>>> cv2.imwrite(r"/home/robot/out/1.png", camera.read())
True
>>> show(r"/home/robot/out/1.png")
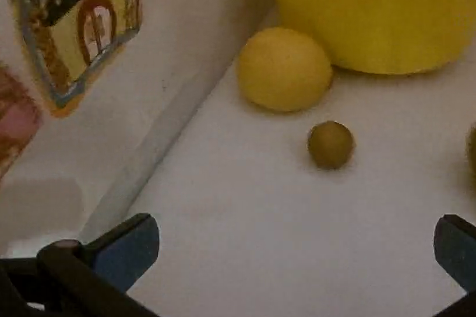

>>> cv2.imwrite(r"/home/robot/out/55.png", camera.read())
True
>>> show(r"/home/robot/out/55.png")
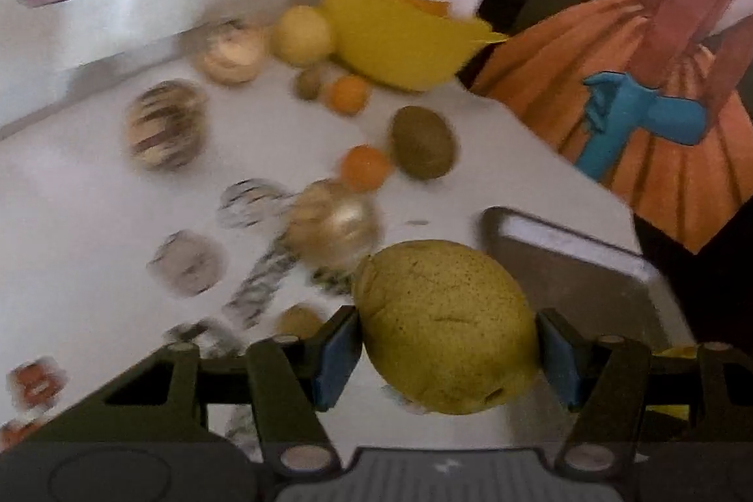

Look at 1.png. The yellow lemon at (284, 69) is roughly 6.2 cm across.
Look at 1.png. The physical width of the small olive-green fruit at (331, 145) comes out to 2.6 cm.
